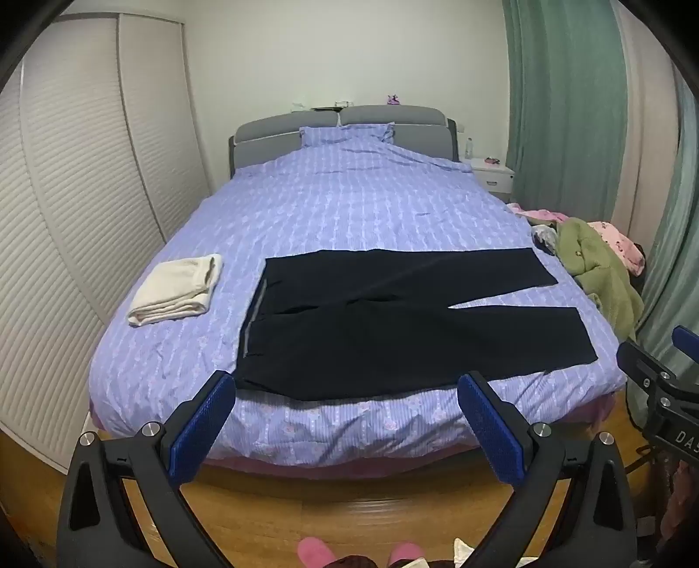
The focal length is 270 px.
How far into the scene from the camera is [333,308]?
609mm

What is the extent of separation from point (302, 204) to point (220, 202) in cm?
57.2

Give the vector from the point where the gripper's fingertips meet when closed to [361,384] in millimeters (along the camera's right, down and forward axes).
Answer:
(28, 132, 368)

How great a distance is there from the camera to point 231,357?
0.58 m

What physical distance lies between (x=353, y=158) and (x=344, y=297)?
1.25 meters

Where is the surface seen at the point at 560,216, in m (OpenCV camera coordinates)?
(1.488, -0.568, 1.379)

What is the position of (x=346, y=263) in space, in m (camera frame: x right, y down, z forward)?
(0.000, -0.094, 0.749)

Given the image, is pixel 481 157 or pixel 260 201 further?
pixel 481 157

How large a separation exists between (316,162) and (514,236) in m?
1.24

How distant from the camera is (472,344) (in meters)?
0.54

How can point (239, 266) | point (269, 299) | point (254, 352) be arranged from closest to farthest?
point (254, 352) < point (269, 299) < point (239, 266)

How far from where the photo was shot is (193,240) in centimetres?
101.2

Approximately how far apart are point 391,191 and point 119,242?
5.385ft

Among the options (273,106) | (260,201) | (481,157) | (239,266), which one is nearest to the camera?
(239,266)

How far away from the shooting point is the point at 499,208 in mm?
1044

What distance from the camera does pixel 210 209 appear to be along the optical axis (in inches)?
50.24

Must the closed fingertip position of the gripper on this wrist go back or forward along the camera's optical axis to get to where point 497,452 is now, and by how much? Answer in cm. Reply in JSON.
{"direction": "back", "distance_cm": 5.4}

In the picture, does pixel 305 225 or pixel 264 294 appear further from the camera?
pixel 305 225

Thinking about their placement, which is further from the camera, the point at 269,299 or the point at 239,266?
the point at 239,266

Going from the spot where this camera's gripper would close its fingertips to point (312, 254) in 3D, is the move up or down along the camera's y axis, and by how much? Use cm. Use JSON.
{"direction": "up", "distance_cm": 16.2}

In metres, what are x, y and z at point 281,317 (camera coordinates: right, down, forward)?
(-0.156, 0.048, 0.629)

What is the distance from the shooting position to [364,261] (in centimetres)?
75.6

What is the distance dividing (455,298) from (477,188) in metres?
1.04

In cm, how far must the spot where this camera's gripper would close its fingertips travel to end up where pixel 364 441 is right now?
41.4

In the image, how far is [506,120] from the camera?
5.743ft

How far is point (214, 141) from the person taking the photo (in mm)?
2006

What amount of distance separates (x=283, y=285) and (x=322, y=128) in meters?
1.62
